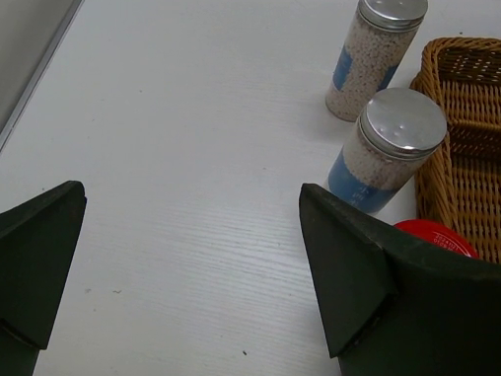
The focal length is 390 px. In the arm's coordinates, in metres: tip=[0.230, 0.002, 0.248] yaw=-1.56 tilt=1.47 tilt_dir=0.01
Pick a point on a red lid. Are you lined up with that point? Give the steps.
Red lid: at (435, 233)
Where the gripper would land if lowered straight down: (199, 312)
Offset right in the image: about 0.152 m
Offset up in the image: about 0.022 m
Image right, in the arm's axes = (cos(yaw), sin(yaw)) = (cos(-1.56), sin(-1.56)) = (0.011, -1.000)
Image up, in the arm's axes = (-sin(yaw), cos(yaw)) = (1.000, 0.011)
Move = offset right * image right + offset up * image up = 0.152 * (0.011, -1.000) + 0.022 * (1.000, 0.011) = (0.024, -0.152) m
Target = tip + move = (0.230, 0.002) + (0.024, -0.152) = (0.254, -0.150) m
Length of the move = sqrt(0.024^2 + (-0.152)^2) = 0.154 m
Lined up (within 0.02 m)? 0.154 >= 0.02, so no
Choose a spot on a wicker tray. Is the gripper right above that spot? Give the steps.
Wicker tray: at (470, 186)
Where the gripper would land if lowered straight down: (199, 312)
Offset right in the image: about 0.281 m
Offset up in the image: about 0.121 m
Image right, in the arm's axes = (cos(yaw), sin(yaw)) = (cos(-1.56), sin(-1.56)) = (0.011, -1.000)
Image up, in the arm's axes = (-sin(yaw), cos(yaw)) = (1.000, 0.011)
Move = offset right * image right + offset up * image up = 0.281 * (0.011, -1.000) + 0.121 * (1.000, 0.011) = (0.124, -0.280) m
Target = tip + move = (0.230, 0.002) + (0.124, -0.280) = (0.354, -0.278) m
Length of the move = sqrt(0.124^2 + (-0.280)^2) = 0.306 m
Lined up (within 0.02 m)? 0.306 >= 0.02, so no
